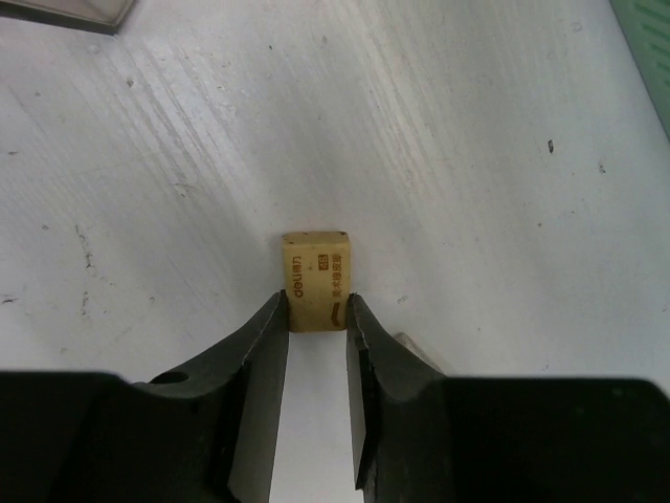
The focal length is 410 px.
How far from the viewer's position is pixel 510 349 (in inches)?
6.75

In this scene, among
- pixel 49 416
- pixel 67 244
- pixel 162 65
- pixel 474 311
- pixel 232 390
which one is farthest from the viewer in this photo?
pixel 474 311

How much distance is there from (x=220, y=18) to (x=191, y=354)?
0.117 meters

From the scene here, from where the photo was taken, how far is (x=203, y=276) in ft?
0.480

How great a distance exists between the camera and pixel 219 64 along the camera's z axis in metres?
0.119

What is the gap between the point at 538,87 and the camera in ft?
0.420

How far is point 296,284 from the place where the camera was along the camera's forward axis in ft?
0.457

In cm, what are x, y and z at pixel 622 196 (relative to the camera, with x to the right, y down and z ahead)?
(10.3, -2.2, 14.6)

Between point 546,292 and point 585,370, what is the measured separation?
0.161 feet

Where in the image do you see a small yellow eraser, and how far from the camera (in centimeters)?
(314, 281), 13.9 centimeters

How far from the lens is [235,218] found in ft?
0.454

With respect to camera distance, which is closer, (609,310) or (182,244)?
(182,244)

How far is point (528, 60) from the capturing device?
0.408ft

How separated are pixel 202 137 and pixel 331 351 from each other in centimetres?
9.3

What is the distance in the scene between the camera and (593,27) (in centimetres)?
12.2

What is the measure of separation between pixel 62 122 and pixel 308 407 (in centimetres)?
13.7

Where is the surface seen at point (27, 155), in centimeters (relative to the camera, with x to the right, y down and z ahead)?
(-9.5, -3.1, 12.5)
